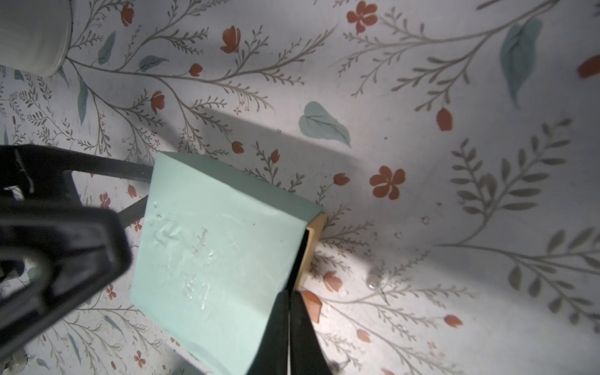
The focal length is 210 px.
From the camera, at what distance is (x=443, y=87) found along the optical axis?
9.9 cm

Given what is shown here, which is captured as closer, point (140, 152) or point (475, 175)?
point (475, 175)

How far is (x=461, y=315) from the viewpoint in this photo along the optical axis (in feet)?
0.332

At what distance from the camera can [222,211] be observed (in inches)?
3.92

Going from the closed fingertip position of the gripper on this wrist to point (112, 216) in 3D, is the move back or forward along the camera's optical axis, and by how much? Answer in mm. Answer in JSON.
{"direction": "back", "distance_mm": 48}

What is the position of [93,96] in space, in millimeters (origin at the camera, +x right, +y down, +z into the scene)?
(-179, -74, 191)

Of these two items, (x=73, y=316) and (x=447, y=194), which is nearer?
(x=447, y=194)

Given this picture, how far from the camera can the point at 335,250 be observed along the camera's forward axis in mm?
121

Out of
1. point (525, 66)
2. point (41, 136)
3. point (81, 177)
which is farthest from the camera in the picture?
point (41, 136)

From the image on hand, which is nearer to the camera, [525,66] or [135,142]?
[525,66]

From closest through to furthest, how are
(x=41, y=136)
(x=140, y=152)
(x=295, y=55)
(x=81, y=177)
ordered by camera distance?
(x=295, y=55) → (x=140, y=152) → (x=81, y=177) → (x=41, y=136)

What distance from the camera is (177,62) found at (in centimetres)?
15.4

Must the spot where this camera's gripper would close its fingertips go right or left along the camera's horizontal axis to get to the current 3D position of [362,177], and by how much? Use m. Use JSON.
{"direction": "right", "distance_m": 0.038}

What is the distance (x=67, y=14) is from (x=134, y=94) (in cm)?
11.4

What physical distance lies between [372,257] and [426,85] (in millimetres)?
85

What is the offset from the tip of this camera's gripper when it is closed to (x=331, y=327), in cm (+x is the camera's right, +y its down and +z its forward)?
(2.3, 2.8, 2.8)

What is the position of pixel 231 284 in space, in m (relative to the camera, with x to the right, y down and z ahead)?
(-0.028, 0.044, 0.100)

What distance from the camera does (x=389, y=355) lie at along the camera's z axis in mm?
113

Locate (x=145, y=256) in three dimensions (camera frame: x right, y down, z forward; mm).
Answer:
(-82, 38, 119)

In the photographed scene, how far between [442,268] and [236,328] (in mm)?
104

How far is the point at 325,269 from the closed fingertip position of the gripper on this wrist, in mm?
34

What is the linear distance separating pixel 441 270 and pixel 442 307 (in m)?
0.017

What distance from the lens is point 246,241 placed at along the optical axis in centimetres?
9.6

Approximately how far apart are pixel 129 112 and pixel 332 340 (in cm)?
21.9

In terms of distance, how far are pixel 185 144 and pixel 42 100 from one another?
0.671 ft

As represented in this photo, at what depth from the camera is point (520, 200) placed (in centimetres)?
9.1

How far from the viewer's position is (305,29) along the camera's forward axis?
0.120 meters
